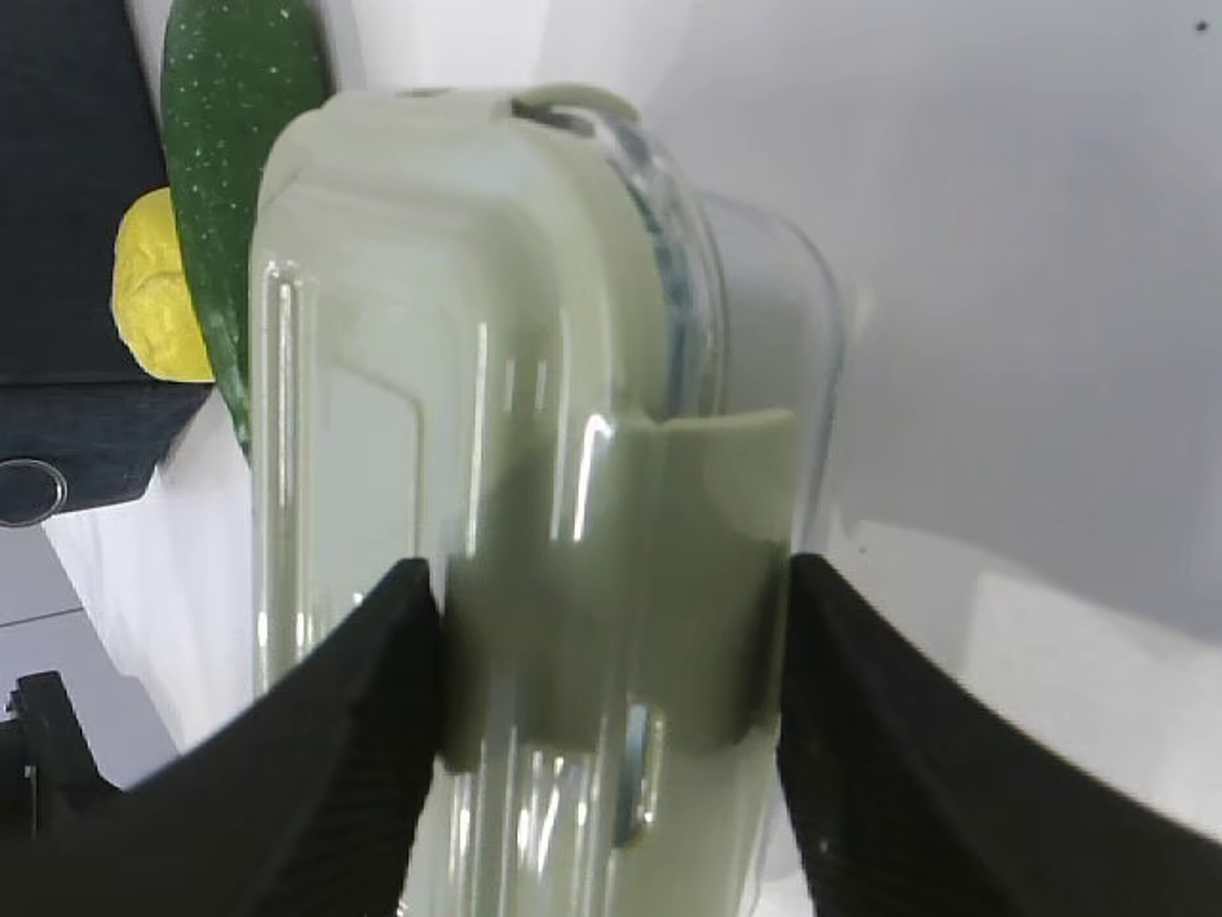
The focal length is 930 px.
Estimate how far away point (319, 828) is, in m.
0.07
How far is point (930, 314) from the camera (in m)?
0.13
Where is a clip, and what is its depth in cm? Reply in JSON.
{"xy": [621, 575], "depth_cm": 9.1}
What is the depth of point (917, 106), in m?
0.12
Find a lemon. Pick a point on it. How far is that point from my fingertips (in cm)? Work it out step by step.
Where the fingertips would meet: pixel (606, 620), depth ≈ 12.1 cm
Lemon: pixel (163, 287), depth ≈ 26.7 cm
Ahead = object depth − fingertip depth = 26.7 − 12.1 = 14.6 cm
Right of the fingertips ≈ -12.7 cm
Down from the fingertips ≈ -6.4 cm
Total distance = √(ahead² + right² + down²) = √(14.6² + (-12.7)² + (-6.4)²) = 20.4 cm
